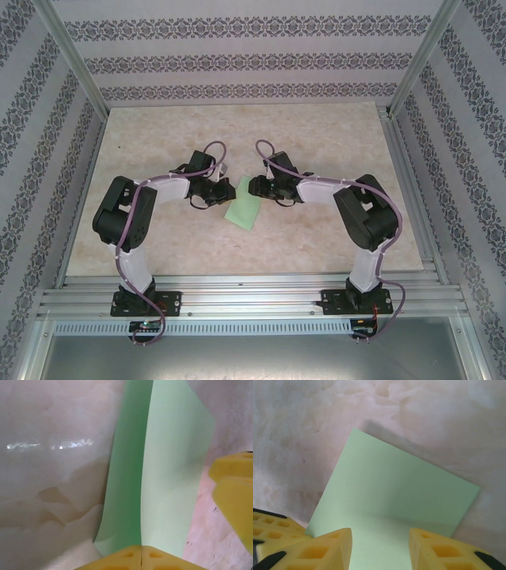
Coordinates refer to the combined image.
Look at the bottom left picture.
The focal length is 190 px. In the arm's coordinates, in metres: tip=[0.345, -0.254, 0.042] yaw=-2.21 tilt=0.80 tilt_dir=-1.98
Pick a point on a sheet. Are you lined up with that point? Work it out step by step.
Sheet: pixel (171, 466)
Going straight down, the gripper lands at: (111, 535)
Offset right in the image ≈ 0.055 m
Offset up in the image ≈ 0.035 m
Image right, in the arm's axes = (cos(yaw), sin(yaw)) = (cos(-2.21), sin(-2.21)) = (-0.597, -0.803)
Image up, in the arm's axes = (-sin(yaw), cos(yaw)) = (0.803, -0.597)
Move = offset right · image right + offset up · image up = 0.055 · (-0.597, -0.803) + 0.035 · (0.803, -0.597) = (-0.005, -0.065) m
New position = tip + move = (0.345, -0.254) + (-0.005, -0.065) = (0.340, -0.319) m
Distance to move = √((-0.005)² + (-0.065)²) = 0.065 m
Lined up (within 0.02 m)? 0.065 ≥ 0.02, so no
